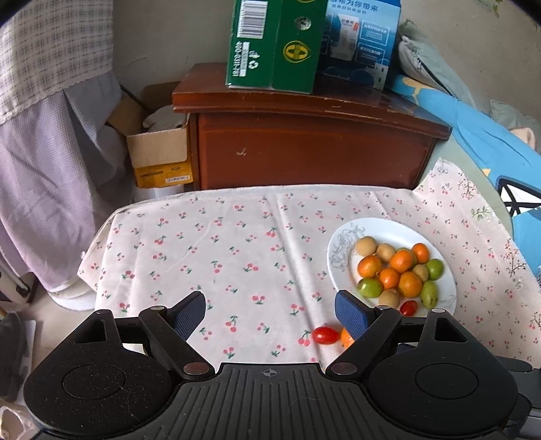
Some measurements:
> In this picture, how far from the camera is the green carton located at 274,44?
Around 9.9 in.
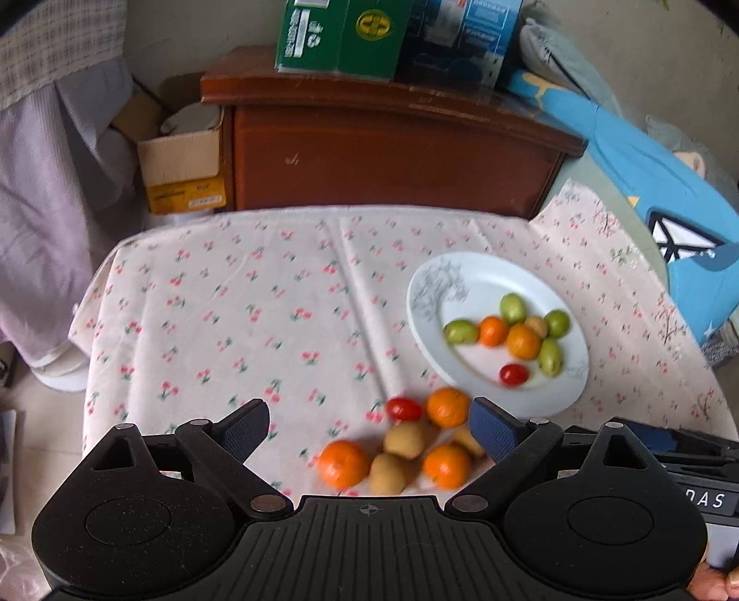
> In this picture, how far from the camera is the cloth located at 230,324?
Around 11.0 in.
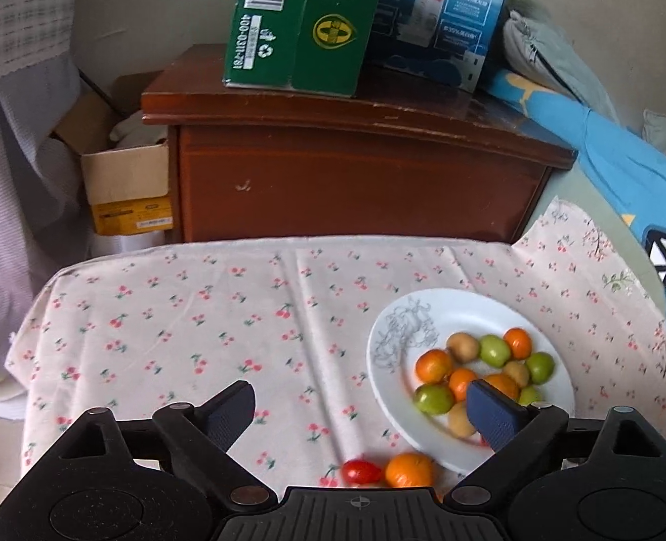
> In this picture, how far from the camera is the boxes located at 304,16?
Around 10.1 in.
